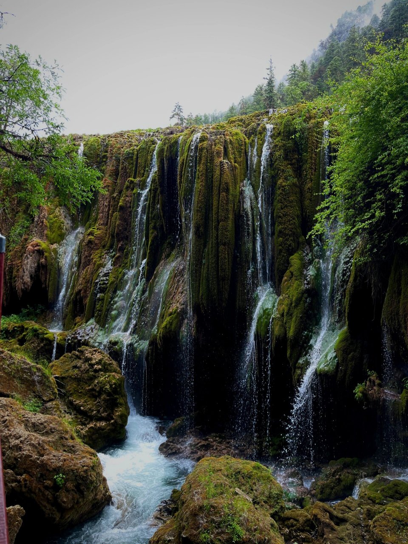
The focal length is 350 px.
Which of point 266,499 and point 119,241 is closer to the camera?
point 266,499

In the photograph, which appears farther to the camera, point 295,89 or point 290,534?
point 295,89

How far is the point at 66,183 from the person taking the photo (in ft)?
21.8

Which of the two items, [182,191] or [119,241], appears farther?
[119,241]

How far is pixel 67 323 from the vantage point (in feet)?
66.9

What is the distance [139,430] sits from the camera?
520 inches

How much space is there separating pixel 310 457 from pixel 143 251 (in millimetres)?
12828

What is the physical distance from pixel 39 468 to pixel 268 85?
35.1 metres

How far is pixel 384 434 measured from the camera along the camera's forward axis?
29.9 feet

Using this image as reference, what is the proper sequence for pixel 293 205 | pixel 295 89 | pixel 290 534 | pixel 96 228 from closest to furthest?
pixel 290 534 → pixel 293 205 → pixel 96 228 → pixel 295 89

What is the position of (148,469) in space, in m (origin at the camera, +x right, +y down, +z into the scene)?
(-1.66, 5.98, 10.44)

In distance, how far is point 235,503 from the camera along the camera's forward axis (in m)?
5.45

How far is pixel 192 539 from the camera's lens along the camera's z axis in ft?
16.3

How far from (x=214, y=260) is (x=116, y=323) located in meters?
7.09

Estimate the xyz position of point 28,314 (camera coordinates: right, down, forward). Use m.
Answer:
(-11.07, 2.70, 21.81)

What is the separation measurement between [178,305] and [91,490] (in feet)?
27.5

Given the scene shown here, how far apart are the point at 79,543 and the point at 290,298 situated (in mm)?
8674

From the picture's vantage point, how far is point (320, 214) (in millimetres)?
9367

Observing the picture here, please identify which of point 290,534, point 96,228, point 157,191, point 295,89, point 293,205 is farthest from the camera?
point 295,89

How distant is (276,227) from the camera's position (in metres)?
13.4

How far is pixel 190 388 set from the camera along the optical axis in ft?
45.8

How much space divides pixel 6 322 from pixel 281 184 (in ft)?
49.3

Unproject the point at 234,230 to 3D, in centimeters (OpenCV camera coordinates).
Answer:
(122, -164, 1384)
